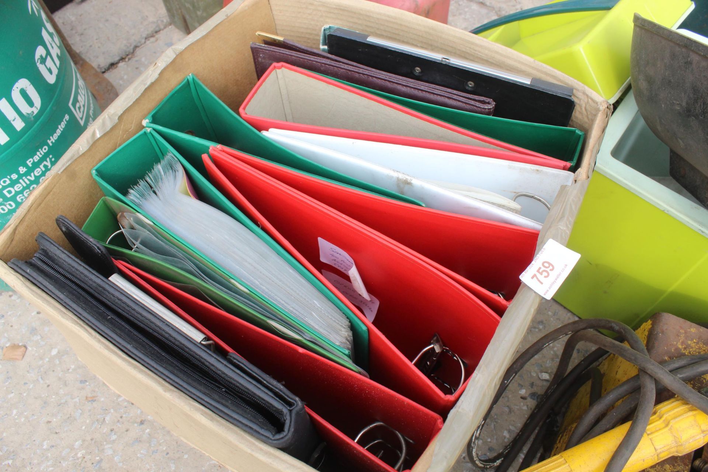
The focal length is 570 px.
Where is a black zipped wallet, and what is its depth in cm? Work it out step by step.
Pixel: (168, 344)
Edge pixels: (37, 253), (315, 448)
Span in pixels = √((315 − 37)² + (448 − 253)²) = 340 px
Actual span ≈ 29.7 cm
Depth = focal length × actual span ÷ span in pixels = 570 × 29.7 ÷ 340 = 49.8 cm
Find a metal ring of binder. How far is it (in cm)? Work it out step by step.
Pixel: (451, 355)
Edge pixels: (423, 347), (464, 381)
Span in pixels = √((464 − 423)² + (381 − 347)²) = 53 px
Actual span ≈ 5.8 cm
Depth = focal length × actual span ÷ span in pixels = 570 × 5.8 ÷ 53 = 62.4 cm
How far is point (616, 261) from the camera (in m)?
0.77
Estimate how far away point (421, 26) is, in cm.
71.0
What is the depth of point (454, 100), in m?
0.64
